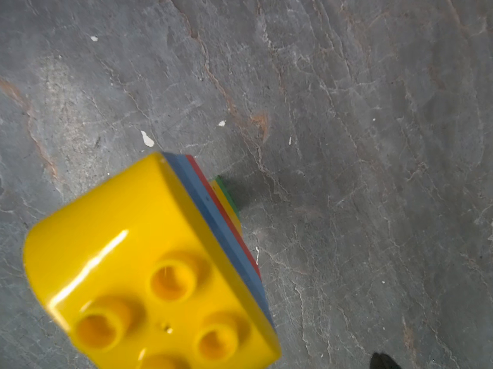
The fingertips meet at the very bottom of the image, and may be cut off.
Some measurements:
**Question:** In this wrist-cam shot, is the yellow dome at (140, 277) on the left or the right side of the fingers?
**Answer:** left

